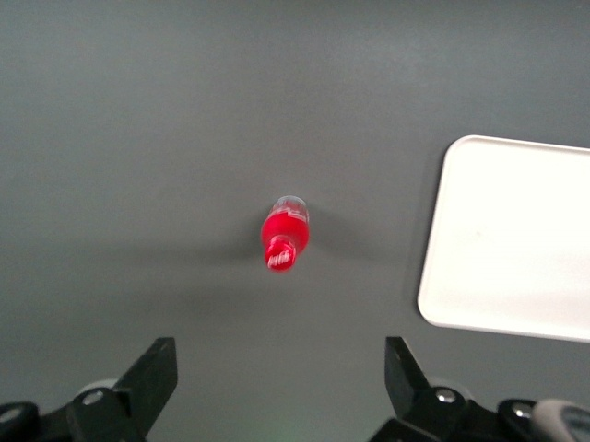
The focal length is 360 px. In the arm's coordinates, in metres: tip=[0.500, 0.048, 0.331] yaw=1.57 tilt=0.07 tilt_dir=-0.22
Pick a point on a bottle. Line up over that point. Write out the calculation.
Bottle: pixel (286, 227)
Going straight down, the gripper lands at: (290, 253)
Gap right in the image ~ -0.005 m
Gap up in the image ~ 0.014 m
Image right, in the arm's axes = (cos(yaw), sin(yaw)) = (cos(1.57), sin(1.57)) = (0.001, 1.000)
Image up, in the arm's axes = (-sin(yaw), cos(yaw)) = (-1.000, 0.001)
Move = gap right * image right + gap up * image up = -0.005 * (0.001, 1.000) + 0.014 * (-1.000, 0.001) = (-0.014, -0.005) m
New position = tip + move = (0.500, 0.048) + (-0.014, -0.005) = (0.486, 0.043) m
Length of the move = sqrt((-0.014)**2 + (-0.005)**2) = 0.015 m
Lined up already (within 0.02 m)? 0.015 < 0.02, so yes
